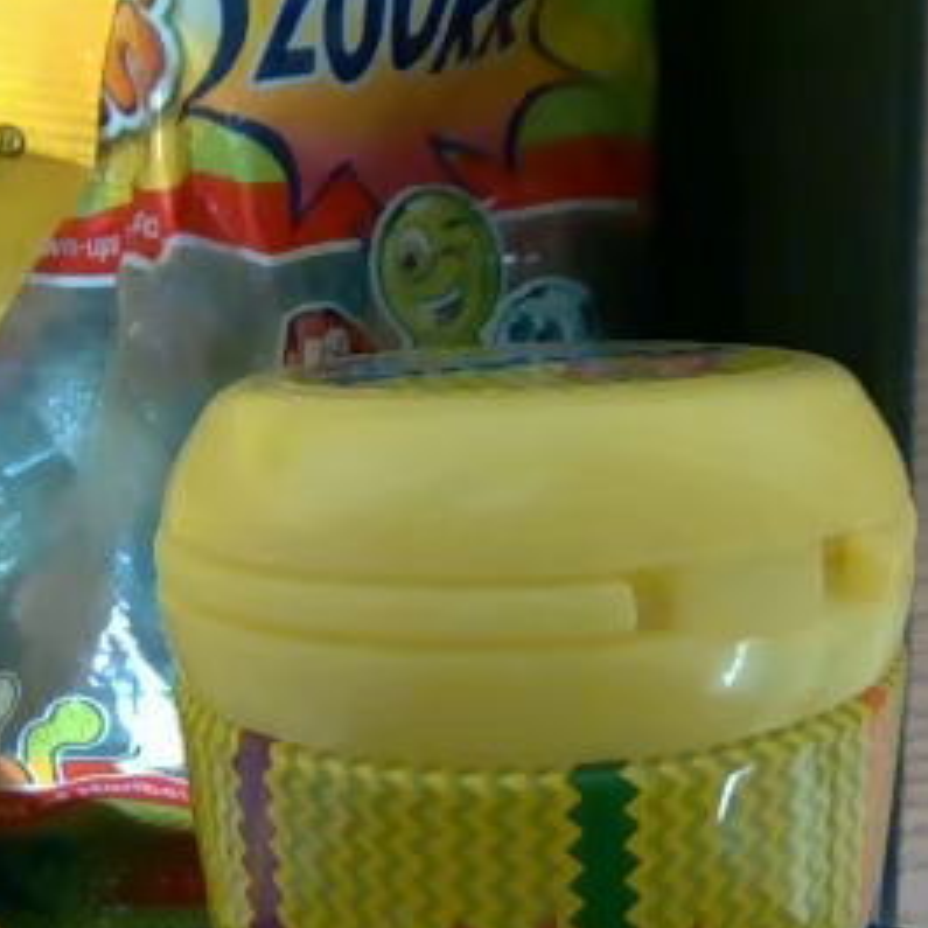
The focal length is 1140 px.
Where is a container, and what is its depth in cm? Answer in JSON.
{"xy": [537, 565], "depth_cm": 6.4}
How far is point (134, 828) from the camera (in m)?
0.156
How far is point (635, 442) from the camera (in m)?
0.066
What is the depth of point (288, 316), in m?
0.136
